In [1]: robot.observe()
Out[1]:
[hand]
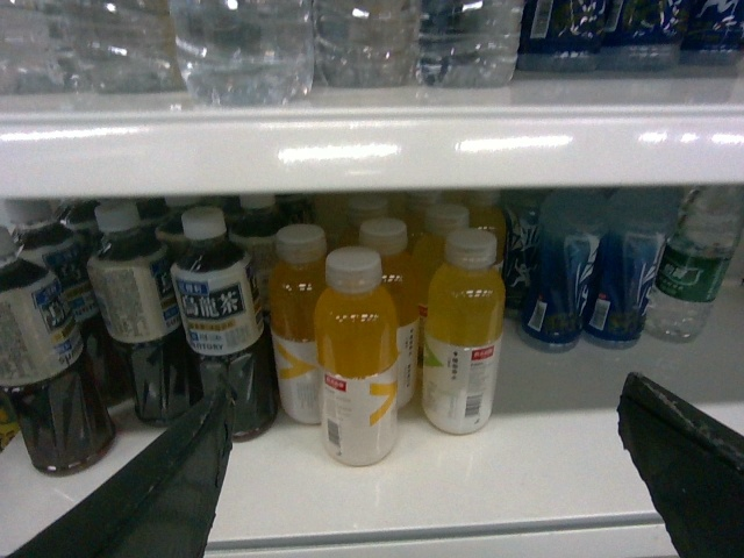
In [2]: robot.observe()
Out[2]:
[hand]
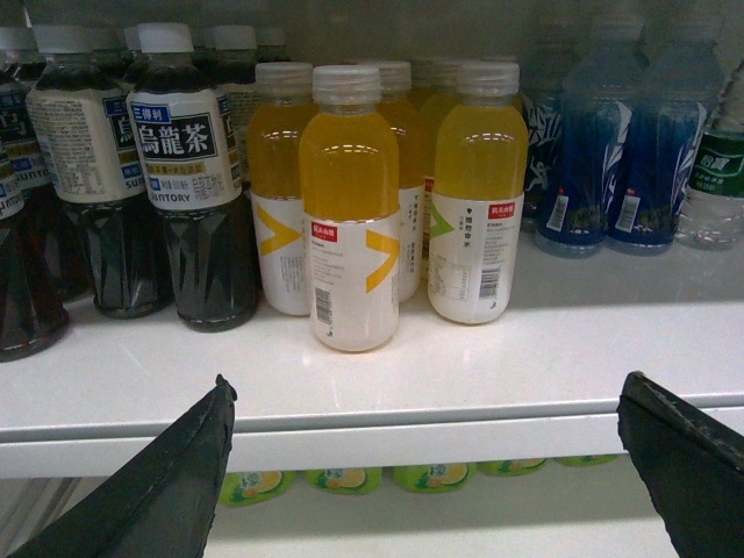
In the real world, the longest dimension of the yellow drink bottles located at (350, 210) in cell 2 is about 18.2 cm.
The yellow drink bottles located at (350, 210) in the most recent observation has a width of 6.0 cm.
